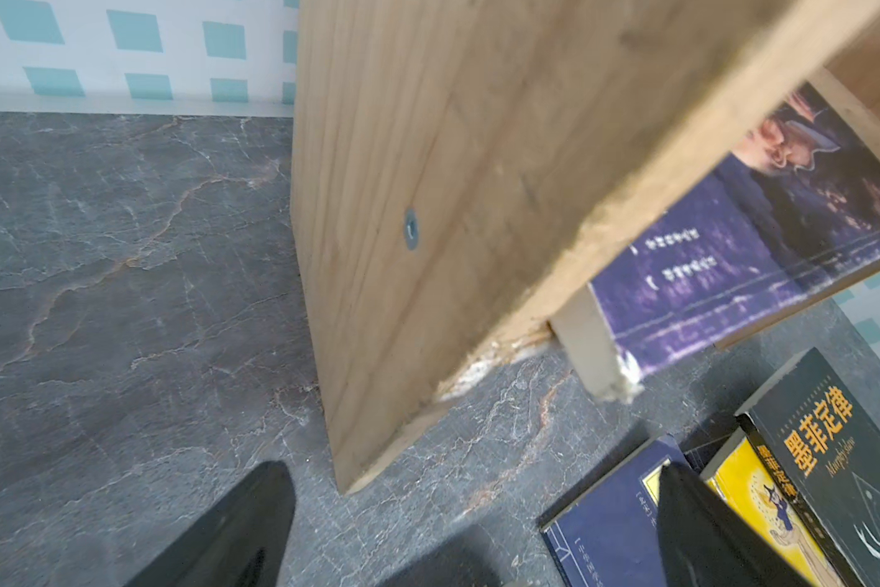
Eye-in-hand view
Would a camera move just long enough to touch the yellow book located at <735, 473> be too short to touch the topmost book located at <802, 209>?
no
Should a rope on the topmost book located at <802, 209> be pulled leftwards to centre it in the frame?
yes
If a sensor reports each object's distance from the lens in meters, which reading would be higher, the yellow book located at <735, 473> or the topmost book located at <802, 209>?
the yellow book
